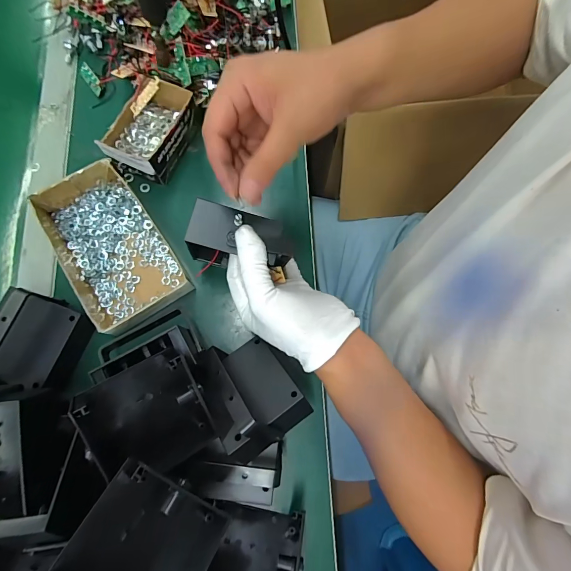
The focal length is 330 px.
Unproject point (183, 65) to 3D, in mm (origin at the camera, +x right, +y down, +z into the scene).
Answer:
(-118, -253, 383)

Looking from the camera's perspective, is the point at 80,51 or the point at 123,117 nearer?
the point at 123,117

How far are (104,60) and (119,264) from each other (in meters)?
0.286

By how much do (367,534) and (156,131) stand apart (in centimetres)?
113.4

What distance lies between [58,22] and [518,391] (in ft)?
2.185

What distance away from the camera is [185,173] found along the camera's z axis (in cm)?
42.6

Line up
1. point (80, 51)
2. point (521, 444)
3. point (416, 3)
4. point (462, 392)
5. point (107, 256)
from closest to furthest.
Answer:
point (521, 444), point (462, 392), point (107, 256), point (80, 51), point (416, 3)

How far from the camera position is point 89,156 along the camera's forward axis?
416mm

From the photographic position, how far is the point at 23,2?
29.67 inches

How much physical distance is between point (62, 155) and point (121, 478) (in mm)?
383

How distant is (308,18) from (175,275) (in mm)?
566

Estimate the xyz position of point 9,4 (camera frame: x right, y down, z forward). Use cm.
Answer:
(-61.6, -62.8, 74.3)

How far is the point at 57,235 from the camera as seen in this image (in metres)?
0.382

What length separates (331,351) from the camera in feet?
0.888

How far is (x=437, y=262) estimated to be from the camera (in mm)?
304

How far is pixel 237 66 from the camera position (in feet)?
0.763

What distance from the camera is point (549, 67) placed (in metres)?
0.305

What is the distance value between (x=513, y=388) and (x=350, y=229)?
0.403m

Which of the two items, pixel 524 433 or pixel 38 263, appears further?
pixel 38 263

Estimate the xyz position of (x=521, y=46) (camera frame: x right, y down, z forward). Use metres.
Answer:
(0.224, -0.226, 0.315)

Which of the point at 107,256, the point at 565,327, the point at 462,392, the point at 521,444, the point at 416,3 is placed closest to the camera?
the point at 565,327

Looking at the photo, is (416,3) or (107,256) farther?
(416,3)

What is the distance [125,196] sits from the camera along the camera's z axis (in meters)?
0.395
